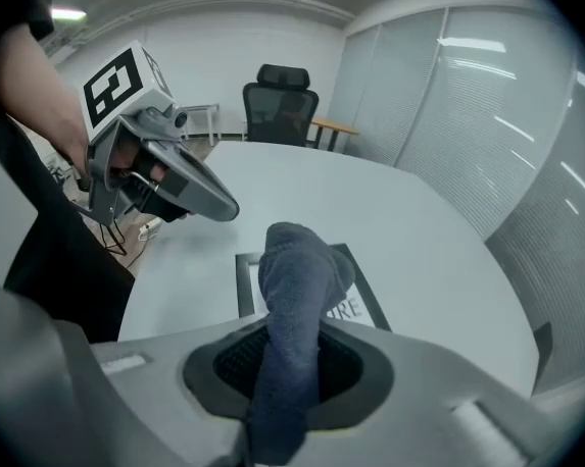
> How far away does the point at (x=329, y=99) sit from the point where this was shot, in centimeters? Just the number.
263.6
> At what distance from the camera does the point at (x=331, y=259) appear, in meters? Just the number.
0.115
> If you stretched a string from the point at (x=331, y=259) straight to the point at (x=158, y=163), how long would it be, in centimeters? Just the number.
15.7
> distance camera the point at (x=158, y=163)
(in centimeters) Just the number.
9.4
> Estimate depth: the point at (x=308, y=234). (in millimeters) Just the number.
116
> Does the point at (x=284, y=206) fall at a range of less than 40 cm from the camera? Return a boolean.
True
